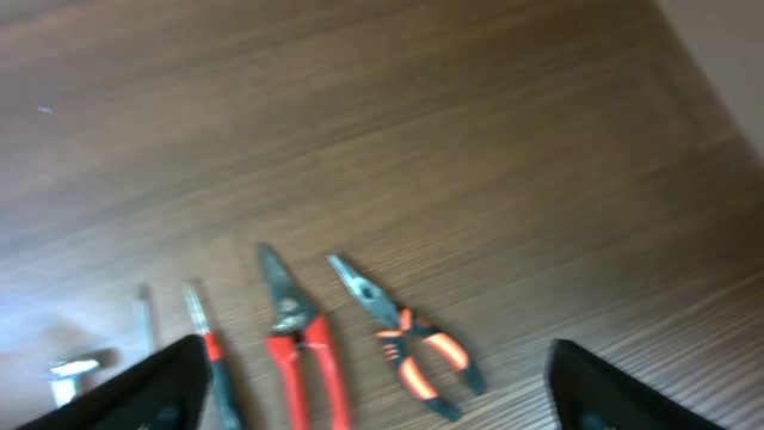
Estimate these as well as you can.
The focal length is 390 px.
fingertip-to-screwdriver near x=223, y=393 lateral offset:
left by 5in
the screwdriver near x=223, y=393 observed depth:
12in
